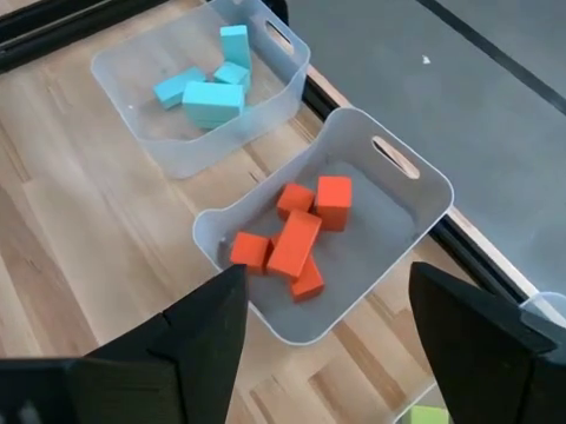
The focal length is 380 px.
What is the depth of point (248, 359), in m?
0.345
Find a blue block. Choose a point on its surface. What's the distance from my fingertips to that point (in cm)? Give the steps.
Where the fingertips would meet: pixel (334, 277), depth ≈ 10.9 cm
Blue block: pixel (170, 88), depth ≈ 46.1 cm
Ahead = object depth - fingertip depth = 46.1 - 10.9 = 35.2 cm
Right of the fingertips ≈ -16.4 cm
Down from the fingertips ≈ -16.9 cm
Total distance = √(ahead² + right² + down²) = √(35.2² + (-16.4)² + (-16.9)²) = 42.4 cm
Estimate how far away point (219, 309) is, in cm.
7.9
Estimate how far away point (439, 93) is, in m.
1.655
